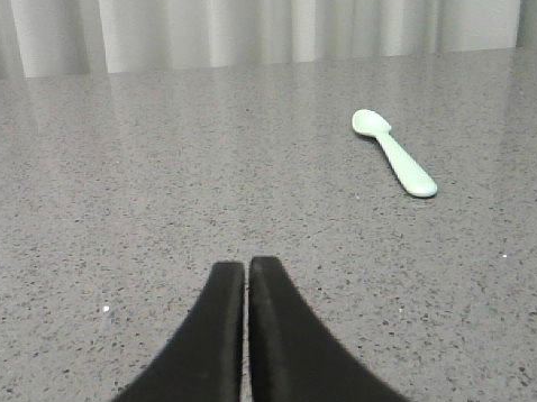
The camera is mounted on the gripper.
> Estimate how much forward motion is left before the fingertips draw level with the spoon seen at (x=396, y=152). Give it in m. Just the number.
0.316
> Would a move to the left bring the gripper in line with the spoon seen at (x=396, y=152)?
No.
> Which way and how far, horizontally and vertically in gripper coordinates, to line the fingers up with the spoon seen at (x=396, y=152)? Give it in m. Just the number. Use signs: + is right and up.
[0.130, -0.090]
